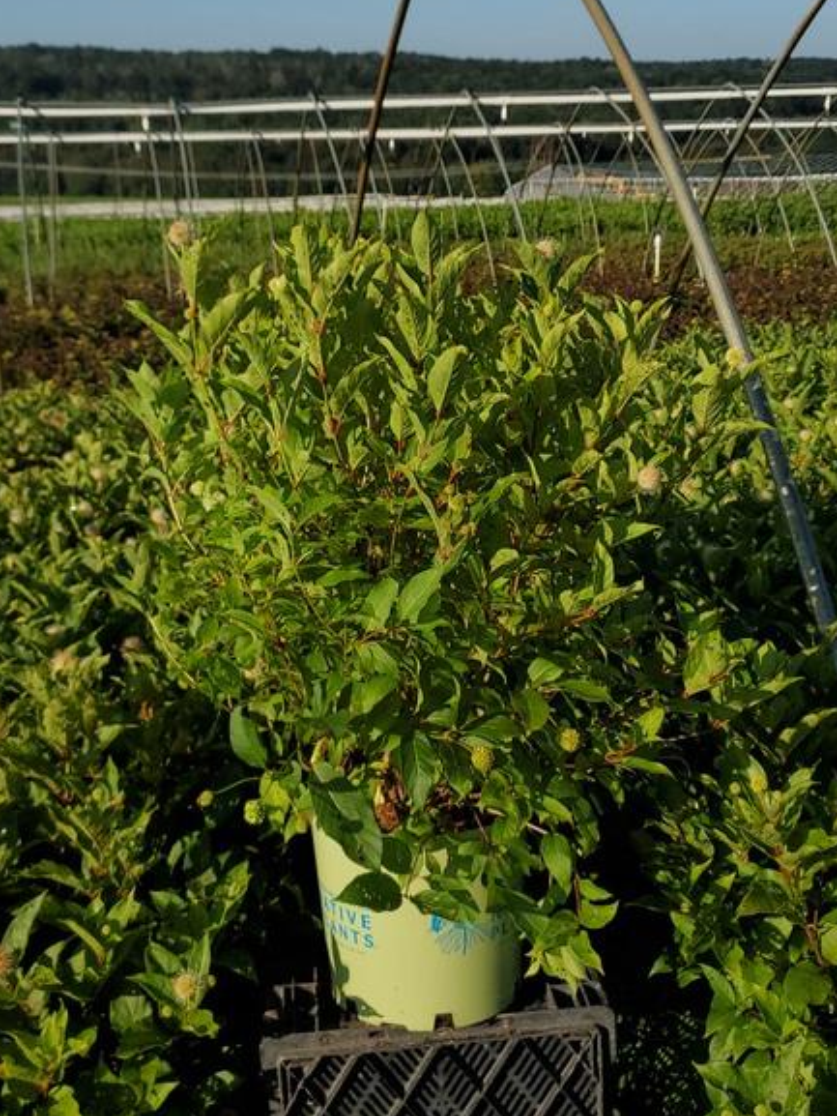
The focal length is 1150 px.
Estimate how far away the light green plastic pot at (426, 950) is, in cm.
146.8
